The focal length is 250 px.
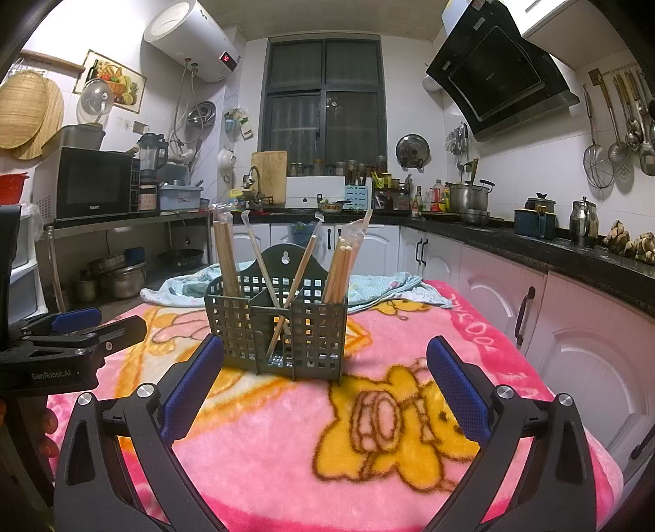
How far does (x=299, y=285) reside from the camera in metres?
0.344

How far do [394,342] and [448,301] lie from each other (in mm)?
243

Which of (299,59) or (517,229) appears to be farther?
(299,59)

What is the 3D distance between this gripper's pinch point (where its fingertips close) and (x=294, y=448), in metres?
0.147

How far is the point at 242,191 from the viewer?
2.003 metres

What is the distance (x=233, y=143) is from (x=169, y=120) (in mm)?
693

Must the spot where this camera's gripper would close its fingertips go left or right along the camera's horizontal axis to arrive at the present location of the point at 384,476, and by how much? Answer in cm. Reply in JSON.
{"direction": "right", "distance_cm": 4.9}

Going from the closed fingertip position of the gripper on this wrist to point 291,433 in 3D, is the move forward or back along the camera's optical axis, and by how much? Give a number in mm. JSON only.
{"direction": "forward", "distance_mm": 79}

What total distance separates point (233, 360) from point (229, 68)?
213.2cm

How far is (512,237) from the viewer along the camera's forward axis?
435 millimetres

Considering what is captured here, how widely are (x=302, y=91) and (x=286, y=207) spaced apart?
3.913ft

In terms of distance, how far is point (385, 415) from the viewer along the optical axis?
0.232 meters

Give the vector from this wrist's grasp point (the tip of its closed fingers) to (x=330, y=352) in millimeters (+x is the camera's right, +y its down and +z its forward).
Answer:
(5, 63, 155)

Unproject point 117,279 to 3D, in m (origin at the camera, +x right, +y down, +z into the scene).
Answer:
(-0.899, 0.048, 0.813)

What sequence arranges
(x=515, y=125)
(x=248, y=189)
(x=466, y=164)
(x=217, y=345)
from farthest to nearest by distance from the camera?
(x=248, y=189), (x=466, y=164), (x=515, y=125), (x=217, y=345)

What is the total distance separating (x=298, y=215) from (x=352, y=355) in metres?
1.279

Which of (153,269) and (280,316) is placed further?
(153,269)

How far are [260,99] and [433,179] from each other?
1717 millimetres

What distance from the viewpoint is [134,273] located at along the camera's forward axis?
88.1 centimetres

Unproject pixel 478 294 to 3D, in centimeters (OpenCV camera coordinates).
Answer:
(42.6, 7.2, 60.6)

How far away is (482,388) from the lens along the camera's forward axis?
70mm

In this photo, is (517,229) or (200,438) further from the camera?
(517,229)

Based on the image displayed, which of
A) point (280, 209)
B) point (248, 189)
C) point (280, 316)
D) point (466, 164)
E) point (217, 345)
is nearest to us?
point (217, 345)

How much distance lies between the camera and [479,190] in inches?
40.63

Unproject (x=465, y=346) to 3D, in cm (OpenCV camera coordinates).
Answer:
(22.6, 12.5, 34.7)

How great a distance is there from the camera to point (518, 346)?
39.8cm

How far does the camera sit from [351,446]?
0.634 ft
